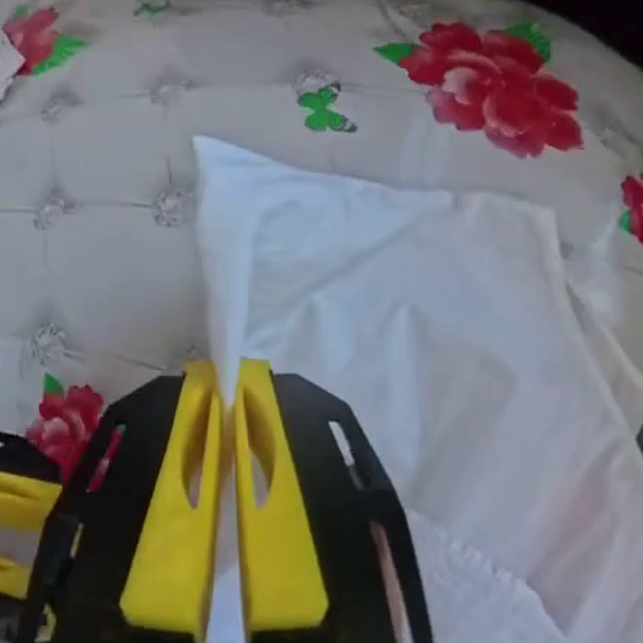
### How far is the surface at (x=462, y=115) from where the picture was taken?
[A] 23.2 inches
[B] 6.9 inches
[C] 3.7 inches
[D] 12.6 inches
[D] 12.6 inches

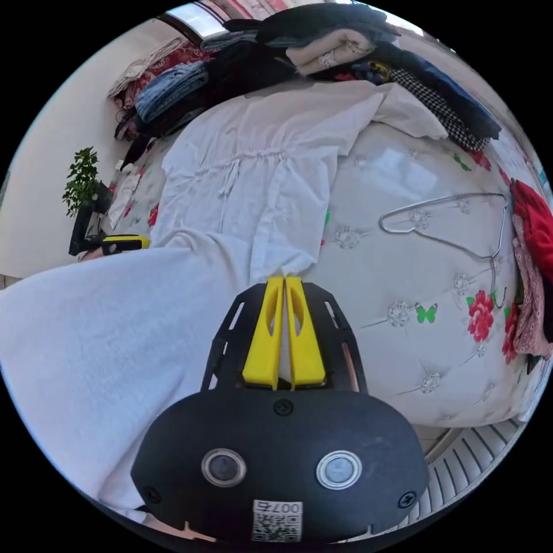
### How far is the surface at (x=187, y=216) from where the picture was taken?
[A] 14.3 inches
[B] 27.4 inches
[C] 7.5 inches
[A] 14.3 inches

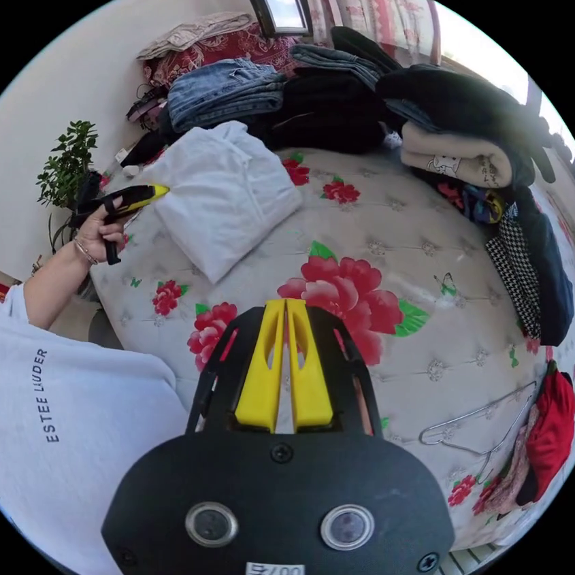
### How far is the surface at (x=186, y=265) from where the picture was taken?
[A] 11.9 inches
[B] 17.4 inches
[B] 17.4 inches

